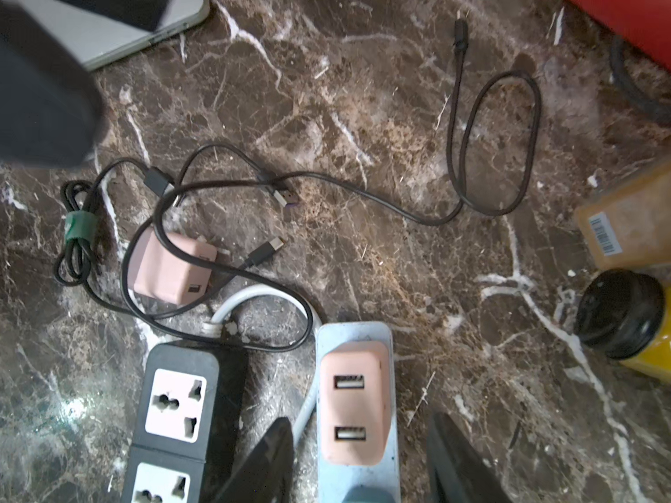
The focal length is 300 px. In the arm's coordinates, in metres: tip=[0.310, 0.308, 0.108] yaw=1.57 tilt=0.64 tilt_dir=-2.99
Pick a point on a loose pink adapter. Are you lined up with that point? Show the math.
Loose pink adapter: pixel (173, 269)
Where the gripper would land if lowered vertically: (368, 410)
Offset right in the image ≈ -0.129 m
Offset up in the image ≈ 0.059 m
Image right, in the arm's axes = (cos(yaw), sin(yaw)) = (cos(1.57), sin(1.57)) = (0.001, 1.000)
Image up, in the arm's axes = (-sin(yaw), cos(yaw)) = (-1.000, 0.001)
Move = offset right × image right + offset up × image up = -0.129 × (0.001, 1.000) + 0.059 × (-1.000, 0.001) = (-0.059, -0.129) m
Goal = tip + move = (0.310, 0.308) + (-0.059, -0.129) = (0.251, 0.179) m
Length of the move = √((-0.059)² + (-0.129)²) = 0.142 m
Lined up (within 0.02 m)? 0.142 ≥ 0.02, so no
